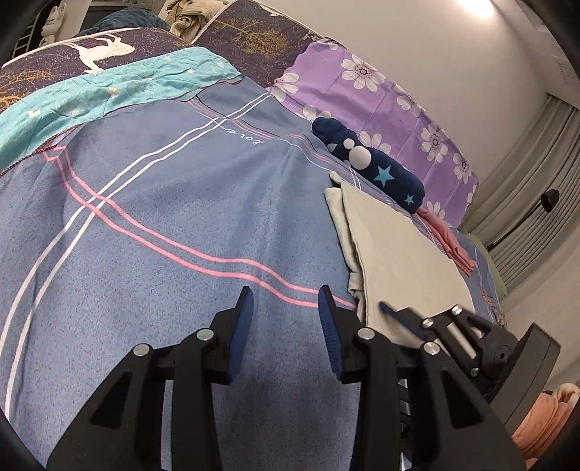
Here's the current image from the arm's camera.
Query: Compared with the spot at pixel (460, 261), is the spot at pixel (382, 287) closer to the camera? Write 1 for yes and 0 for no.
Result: 1
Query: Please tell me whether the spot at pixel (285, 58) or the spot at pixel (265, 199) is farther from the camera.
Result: The spot at pixel (285, 58), it's more distant.
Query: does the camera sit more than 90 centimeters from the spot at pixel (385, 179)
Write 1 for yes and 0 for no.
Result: 0
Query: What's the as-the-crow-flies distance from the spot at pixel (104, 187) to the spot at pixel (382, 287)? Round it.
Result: Roughly 28 centimeters in a straight line.
